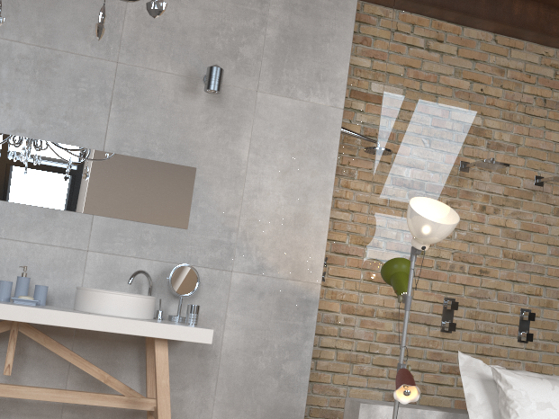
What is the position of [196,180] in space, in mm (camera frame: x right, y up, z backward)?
(-501, 176, -4823)

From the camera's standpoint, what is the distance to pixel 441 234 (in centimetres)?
390

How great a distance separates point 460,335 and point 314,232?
110 cm

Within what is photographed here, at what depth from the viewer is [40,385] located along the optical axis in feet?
14.7

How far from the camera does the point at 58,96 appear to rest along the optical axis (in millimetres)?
4629

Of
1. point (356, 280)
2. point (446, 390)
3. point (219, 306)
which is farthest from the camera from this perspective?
point (356, 280)

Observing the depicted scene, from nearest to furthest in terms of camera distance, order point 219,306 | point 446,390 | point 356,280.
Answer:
1. point 446,390
2. point 219,306
3. point 356,280

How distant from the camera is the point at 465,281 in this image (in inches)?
180

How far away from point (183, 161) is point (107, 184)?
0.47 metres

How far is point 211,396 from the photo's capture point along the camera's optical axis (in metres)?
4.75

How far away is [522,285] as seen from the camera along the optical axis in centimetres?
467

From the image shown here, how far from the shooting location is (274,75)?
501cm

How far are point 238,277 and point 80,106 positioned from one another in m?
1.38

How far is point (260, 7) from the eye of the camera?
5018 millimetres

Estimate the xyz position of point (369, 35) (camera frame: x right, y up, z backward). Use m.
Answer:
(0.64, 1.23, -5.68)

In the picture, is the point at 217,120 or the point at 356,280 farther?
the point at 356,280

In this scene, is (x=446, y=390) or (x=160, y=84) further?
(x=160, y=84)

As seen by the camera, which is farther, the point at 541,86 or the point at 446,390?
the point at 541,86

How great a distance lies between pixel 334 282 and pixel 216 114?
1.44 m

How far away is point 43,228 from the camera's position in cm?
455

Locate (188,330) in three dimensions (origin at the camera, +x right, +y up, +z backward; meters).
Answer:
(-0.48, -0.64, -4.17)

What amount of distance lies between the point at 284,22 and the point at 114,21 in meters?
1.05

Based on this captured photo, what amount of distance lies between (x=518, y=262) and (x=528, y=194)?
41cm
